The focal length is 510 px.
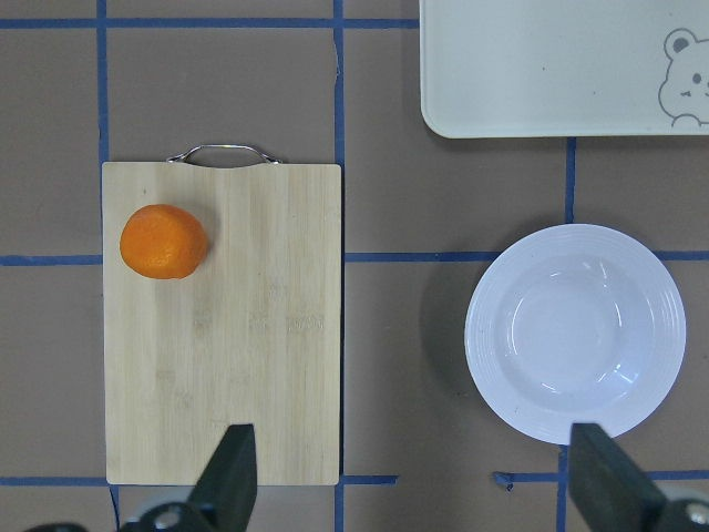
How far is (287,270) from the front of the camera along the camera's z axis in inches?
20.74

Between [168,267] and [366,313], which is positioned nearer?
[168,267]

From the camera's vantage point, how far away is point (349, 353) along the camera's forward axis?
0.543 metres

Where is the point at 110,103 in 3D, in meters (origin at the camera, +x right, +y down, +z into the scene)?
(-0.254, -0.169, 0.527)

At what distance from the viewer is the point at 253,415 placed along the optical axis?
0.535 metres

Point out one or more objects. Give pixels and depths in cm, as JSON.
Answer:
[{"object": "orange", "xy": [164, 241], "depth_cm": 45.7}]

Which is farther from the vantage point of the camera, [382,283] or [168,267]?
[382,283]

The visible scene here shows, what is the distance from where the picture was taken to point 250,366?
0.533 m

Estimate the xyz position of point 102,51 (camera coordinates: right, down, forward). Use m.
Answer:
(-0.261, -0.222, 0.524)

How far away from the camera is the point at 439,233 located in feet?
1.767

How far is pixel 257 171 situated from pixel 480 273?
254 mm

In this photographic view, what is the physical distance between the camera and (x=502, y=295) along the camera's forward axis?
51.8 centimetres

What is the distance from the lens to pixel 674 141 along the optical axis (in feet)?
1.756

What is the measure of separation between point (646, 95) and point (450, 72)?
8.08 inches

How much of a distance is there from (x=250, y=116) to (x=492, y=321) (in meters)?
0.324

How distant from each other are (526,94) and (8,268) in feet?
1.863

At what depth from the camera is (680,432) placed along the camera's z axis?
1.816 feet
